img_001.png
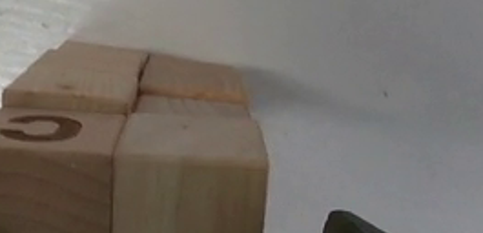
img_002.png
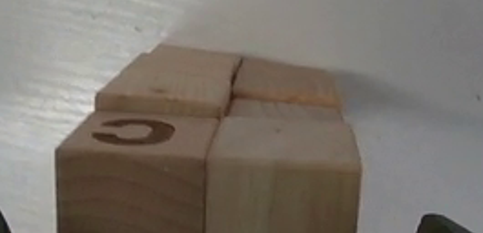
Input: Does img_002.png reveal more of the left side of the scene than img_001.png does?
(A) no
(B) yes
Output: B
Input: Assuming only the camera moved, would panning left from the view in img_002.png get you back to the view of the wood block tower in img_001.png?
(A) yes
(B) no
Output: B
